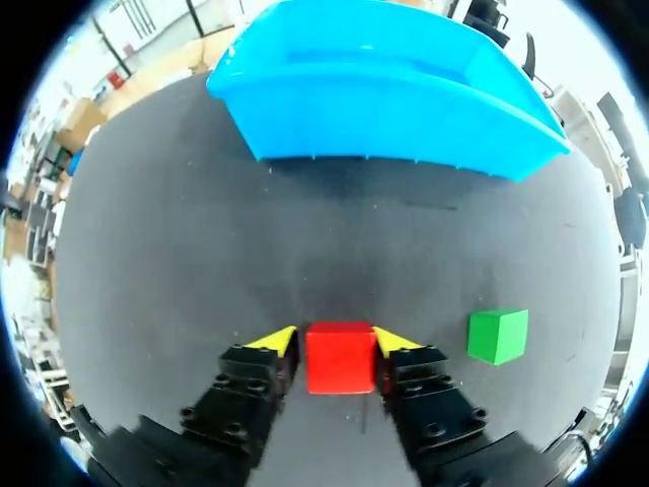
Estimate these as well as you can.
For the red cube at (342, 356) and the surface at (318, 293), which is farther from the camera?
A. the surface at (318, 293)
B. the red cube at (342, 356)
A
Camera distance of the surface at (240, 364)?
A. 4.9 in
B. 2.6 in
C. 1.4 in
B
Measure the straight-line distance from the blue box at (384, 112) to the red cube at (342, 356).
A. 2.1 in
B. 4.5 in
B
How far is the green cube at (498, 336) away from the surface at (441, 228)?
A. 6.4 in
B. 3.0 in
B
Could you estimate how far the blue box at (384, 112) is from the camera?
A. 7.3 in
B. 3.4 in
B
